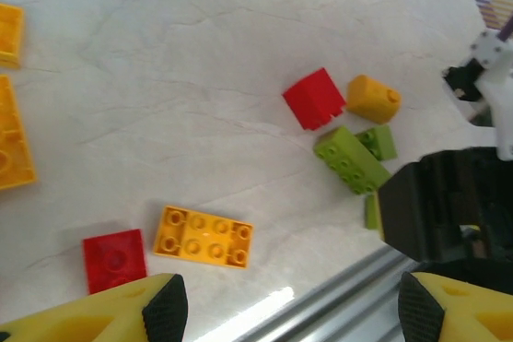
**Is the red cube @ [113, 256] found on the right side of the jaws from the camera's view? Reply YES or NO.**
NO

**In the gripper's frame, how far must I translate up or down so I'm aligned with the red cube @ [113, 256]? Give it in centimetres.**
down: 7.1 centimeters

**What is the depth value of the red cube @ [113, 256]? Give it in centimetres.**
20.8 centimeters

